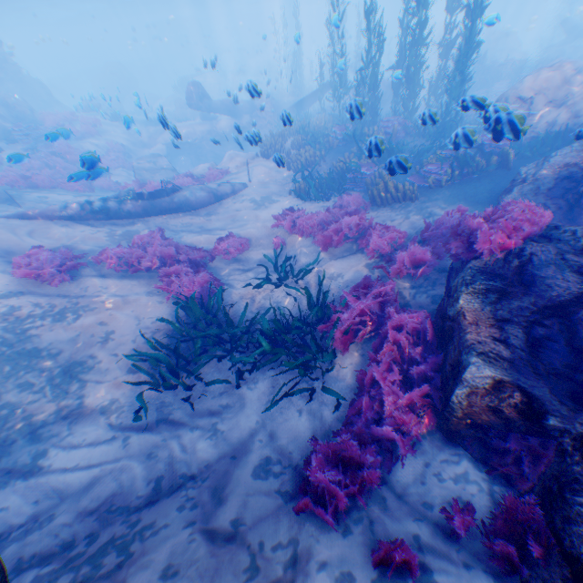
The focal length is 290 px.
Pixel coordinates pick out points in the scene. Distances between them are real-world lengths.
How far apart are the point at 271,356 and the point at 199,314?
1856 millimetres

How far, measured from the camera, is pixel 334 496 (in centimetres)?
333

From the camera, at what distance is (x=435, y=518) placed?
327 cm

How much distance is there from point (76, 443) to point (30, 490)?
70cm

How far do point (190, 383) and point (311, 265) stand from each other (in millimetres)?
3940

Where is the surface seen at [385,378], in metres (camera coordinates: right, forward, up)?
(1.52, 4.70, -1.40)

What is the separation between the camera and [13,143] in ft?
55.5

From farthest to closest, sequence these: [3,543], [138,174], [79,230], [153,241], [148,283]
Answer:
[138,174] > [79,230] > [153,241] > [148,283] > [3,543]

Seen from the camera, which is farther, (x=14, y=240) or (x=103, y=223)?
(x=103, y=223)

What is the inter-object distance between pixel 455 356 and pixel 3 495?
6.53 metres

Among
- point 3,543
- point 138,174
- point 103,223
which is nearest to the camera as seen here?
point 3,543

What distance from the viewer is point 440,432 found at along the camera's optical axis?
13.9ft

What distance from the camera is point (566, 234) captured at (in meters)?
4.61

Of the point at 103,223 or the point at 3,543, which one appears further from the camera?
the point at 103,223

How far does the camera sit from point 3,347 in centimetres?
582

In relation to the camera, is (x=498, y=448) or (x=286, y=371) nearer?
(x=498, y=448)

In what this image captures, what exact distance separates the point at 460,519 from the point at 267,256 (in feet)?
20.9

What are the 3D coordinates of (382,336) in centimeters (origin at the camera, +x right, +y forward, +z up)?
(165, 531, -82)

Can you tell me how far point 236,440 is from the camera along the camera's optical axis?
15.3 ft

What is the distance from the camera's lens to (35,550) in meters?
3.32

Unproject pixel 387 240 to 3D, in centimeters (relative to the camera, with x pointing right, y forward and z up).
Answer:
(235, 712, 126)

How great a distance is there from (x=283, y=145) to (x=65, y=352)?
13469 mm

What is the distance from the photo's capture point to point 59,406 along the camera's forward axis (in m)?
5.09
